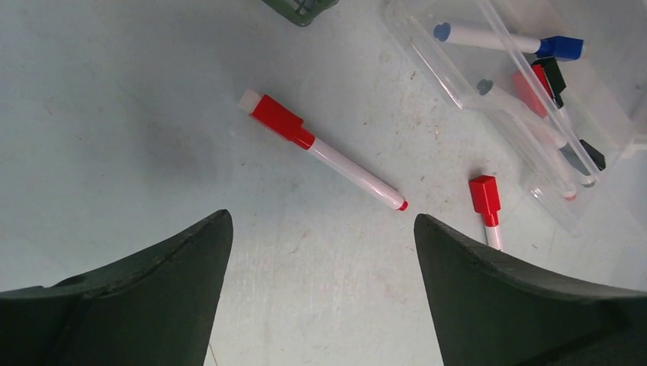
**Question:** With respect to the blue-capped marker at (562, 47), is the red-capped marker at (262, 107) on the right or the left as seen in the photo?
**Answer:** left

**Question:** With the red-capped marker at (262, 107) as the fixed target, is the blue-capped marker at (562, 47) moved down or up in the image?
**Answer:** down

